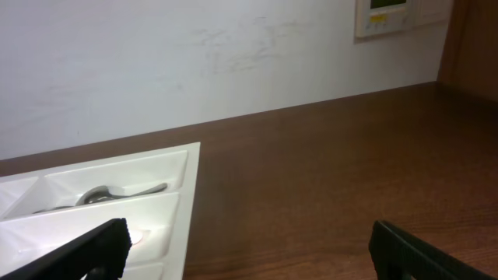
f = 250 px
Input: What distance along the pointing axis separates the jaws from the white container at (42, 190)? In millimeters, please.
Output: 254 mm
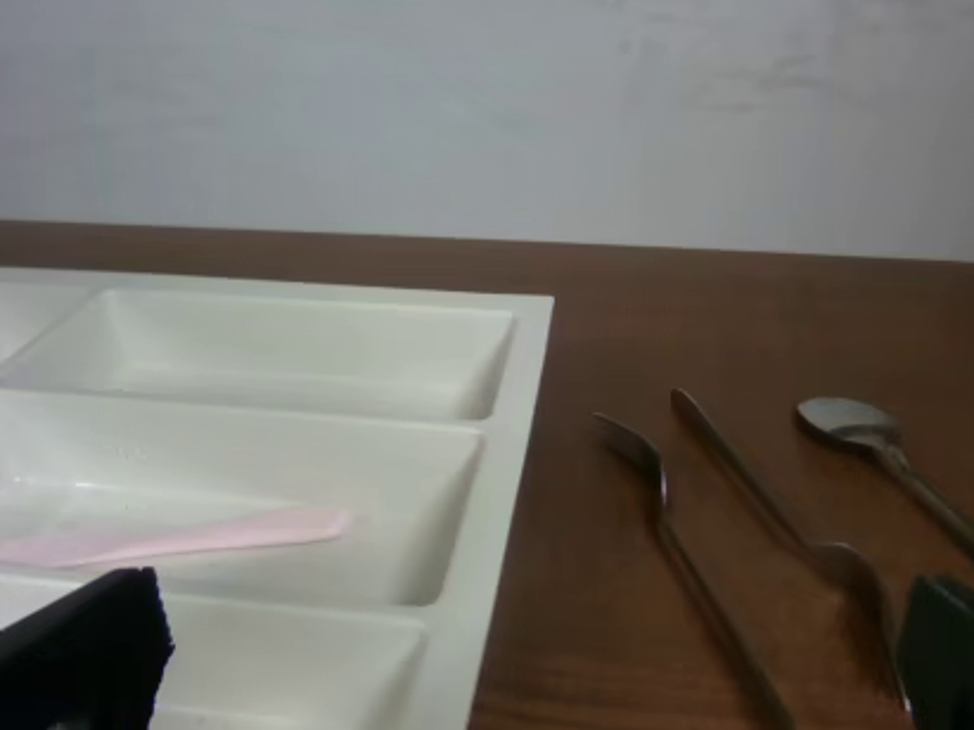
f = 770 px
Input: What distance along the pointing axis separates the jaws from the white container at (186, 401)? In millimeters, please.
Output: 229 mm
